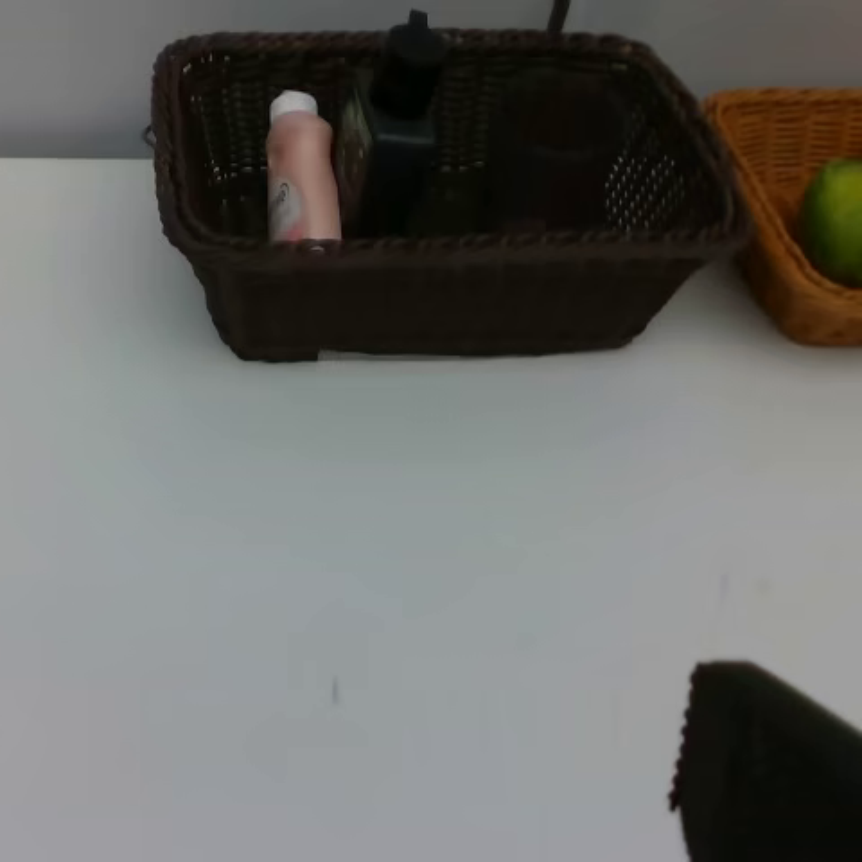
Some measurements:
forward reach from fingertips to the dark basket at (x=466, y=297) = 432 mm.
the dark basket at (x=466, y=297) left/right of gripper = Right.
